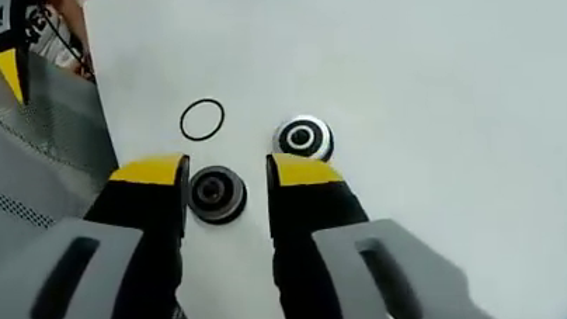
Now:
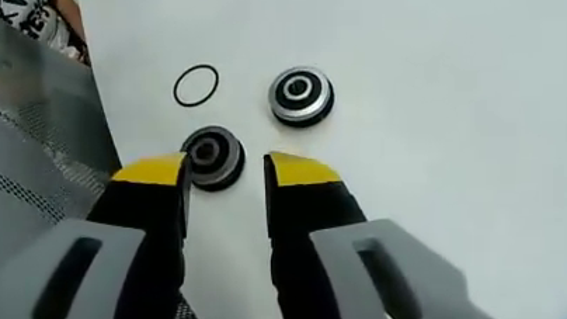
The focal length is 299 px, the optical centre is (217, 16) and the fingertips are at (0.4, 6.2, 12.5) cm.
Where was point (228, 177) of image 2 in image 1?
[231, 214]
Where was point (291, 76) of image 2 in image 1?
[294, 125]
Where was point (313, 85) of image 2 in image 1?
[315, 135]
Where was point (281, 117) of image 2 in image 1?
[283, 152]
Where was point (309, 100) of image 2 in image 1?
[311, 150]
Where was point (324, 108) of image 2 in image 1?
[325, 156]
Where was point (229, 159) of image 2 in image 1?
[233, 199]
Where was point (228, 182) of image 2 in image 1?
[231, 217]
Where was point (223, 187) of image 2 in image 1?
[227, 221]
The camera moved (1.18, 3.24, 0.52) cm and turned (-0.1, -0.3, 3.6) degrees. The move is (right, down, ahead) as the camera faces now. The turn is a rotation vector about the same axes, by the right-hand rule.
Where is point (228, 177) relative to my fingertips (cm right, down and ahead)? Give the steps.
In image 1: (231, 214)
Lens distortion: too large to triangulate
Depth by eye ≈ 16.2 cm
Right of the camera ≈ 0.6 cm
Down from the camera ≈ 9.7 cm
From the fingertips = (right, down, depth) - fingertips = (0.6, 9.7, 16.2) - (0.4, 6.2, 12.5) = (0.2, 3.5, 3.7) cm
Between the fingers? no
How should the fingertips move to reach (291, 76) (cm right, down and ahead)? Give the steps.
In image 1: (294, 125)
Lens distortion: too large to triangulate
Depth by eye ≈ 19.6 cm
Right of the camera ≈ 5.0 cm
Down from the camera ≈ 4.1 cm
From the fingertips = (right, down, depth) - fingertips = (5.0, 4.1, 19.6) - (0.4, 6.2, 12.5) = (4.6, -2.1, 7.1) cm
Between the fingers? no
